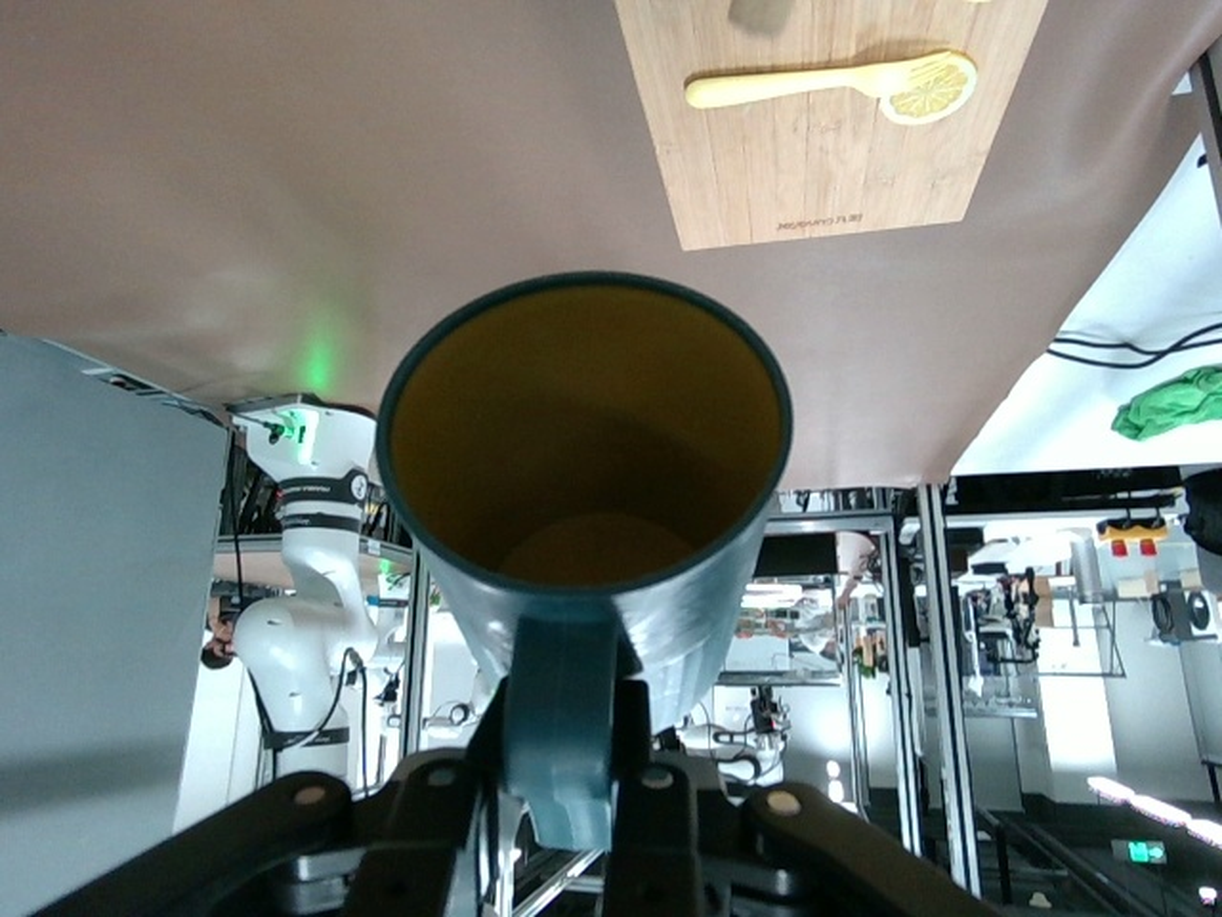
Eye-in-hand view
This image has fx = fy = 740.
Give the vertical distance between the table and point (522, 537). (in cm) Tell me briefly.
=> Its height is 33.5 centimeters.
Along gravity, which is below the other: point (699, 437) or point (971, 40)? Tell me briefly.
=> Point (971, 40) is lower.
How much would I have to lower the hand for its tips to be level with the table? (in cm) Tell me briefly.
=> The drop is 39.0 centimeters.
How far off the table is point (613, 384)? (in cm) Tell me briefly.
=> It's 29.8 centimeters up.
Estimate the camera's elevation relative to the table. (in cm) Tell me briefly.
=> The camera is at 37.1 centimeters.
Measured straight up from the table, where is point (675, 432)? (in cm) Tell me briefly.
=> Its height is 30.9 centimeters.
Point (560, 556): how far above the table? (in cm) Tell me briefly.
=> Its height is 34.1 centimeters.
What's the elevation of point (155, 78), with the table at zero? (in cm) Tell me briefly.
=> Its height is 0.0 centimeters.
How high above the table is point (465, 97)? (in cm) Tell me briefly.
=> Its height is 0.0 centimeters.
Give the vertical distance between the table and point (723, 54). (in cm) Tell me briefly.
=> It's 1.5 centimeters up.
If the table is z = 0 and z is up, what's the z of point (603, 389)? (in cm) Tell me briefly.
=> It's 29.9 centimeters up.
